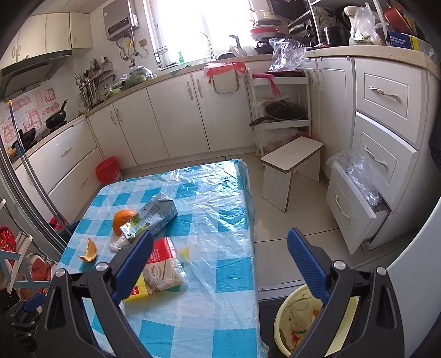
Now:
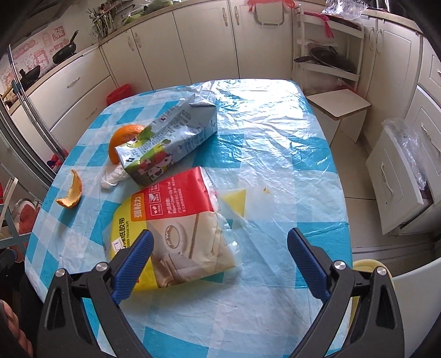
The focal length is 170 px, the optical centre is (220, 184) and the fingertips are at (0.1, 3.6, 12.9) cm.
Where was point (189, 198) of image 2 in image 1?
[161, 253]
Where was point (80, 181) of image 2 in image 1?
[95, 245]
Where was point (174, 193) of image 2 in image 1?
[154, 251]
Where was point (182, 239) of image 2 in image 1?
[159, 272]
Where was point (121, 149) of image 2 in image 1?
[123, 228]
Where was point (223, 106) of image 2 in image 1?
[181, 193]
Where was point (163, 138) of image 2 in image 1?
[146, 222]
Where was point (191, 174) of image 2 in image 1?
[162, 241]
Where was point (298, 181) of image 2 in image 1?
[220, 238]
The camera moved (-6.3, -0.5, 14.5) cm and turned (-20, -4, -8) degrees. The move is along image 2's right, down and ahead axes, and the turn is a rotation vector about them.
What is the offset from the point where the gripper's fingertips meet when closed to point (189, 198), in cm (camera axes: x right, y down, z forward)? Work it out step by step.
Same point in image 1: (161, 253)
Lens distortion: too large to triangulate
Depth ≈ 14.5 cm
Right of the camera = (x - centre x) · depth / focal length = (189 - 220) · 14.5 / 170 = -2.6 cm
Down from the camera = (y - centre y) · depth / focal length = (198 - 184) · 14.5 / 170 = 1.2 cm
From the fingertips = (right, down, depth) - fingertips = (-2.6, 1.2, 14.5) - (0.1, 3.6, 12.9) = (-2.7, -2.4, 1.6) cm
Would closing now pinch that exact spot? no
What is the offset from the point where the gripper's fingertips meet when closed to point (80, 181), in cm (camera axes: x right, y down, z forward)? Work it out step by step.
Same point in image 1: (95, 245)
Lens distortion: too large to triangulate
Depth ≈ 19.6 cm
Right of the camera ≈ -21.6 cm
Down from the camera ≈ -0.5 cm
From the fingertips = (right, down, depth) - fingertips = (-21.6, -0.5, 19.6) - (0.1, 3.6, 12.9) = (-21.7, -4.1, 6.7) cm
Would closing now pinch that exact spot? no
